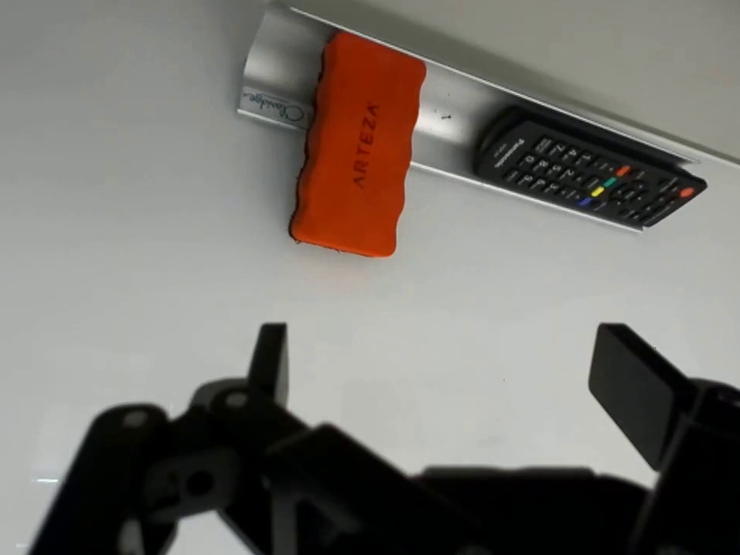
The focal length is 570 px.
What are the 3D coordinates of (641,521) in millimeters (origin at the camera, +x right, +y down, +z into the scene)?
(36, 32, 78)

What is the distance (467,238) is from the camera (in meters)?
0.38

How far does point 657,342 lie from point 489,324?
0.540 feet

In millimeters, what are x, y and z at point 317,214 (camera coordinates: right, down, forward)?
(-27, -31, 283)

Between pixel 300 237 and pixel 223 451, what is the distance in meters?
0.18

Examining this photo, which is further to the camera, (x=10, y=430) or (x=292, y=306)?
(x=292, y=306)

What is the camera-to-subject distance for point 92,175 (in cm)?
28.4

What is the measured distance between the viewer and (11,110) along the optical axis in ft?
0.89

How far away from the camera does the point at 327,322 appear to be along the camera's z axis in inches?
13.14

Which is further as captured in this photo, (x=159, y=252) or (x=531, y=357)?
(x=531, y=357)

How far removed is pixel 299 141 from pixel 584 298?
0.24 metres

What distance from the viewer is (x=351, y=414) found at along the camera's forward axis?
0.34 m

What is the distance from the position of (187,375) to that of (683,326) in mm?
388

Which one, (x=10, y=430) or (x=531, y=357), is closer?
(x=10, y=430)

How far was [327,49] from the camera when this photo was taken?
0.30 m

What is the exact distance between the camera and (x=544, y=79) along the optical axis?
0.46 metres

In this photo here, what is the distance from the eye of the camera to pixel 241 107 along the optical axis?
0.31 meters
